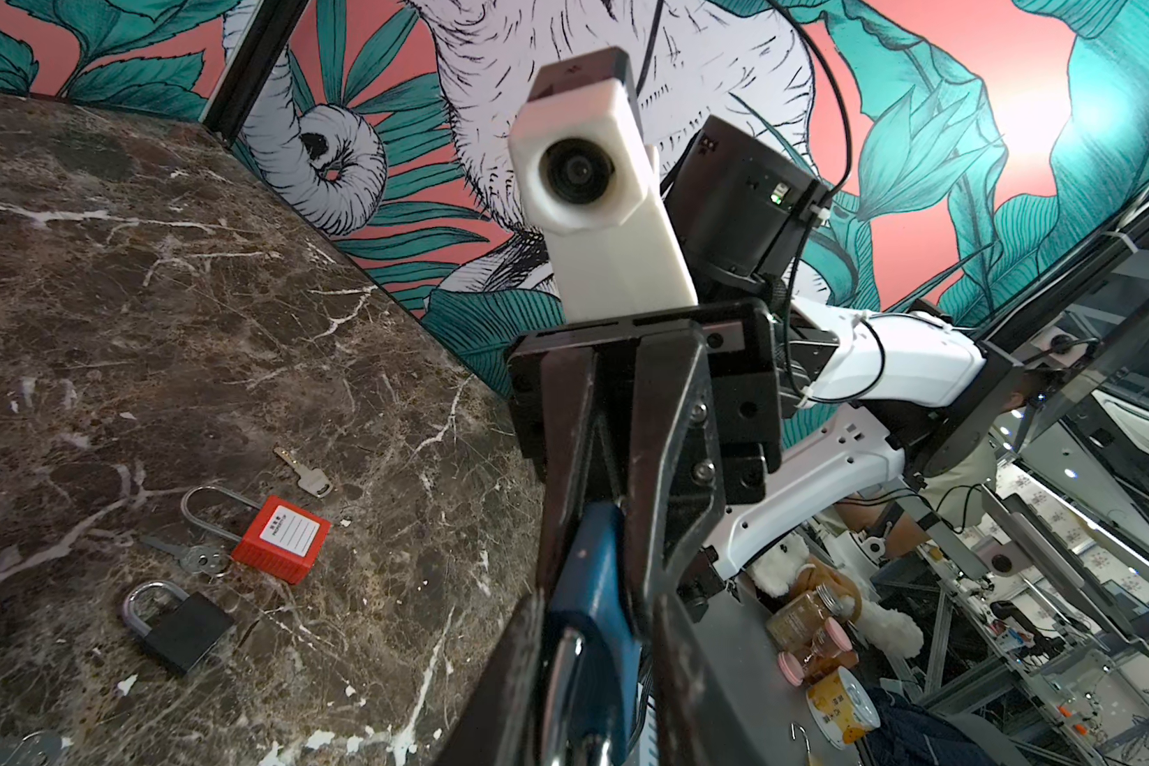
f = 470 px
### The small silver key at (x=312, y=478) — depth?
38.3 cm.

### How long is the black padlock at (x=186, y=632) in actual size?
5.4 cm.

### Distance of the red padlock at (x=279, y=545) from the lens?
31.0 cm.

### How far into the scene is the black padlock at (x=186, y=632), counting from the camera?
25.5 cm.

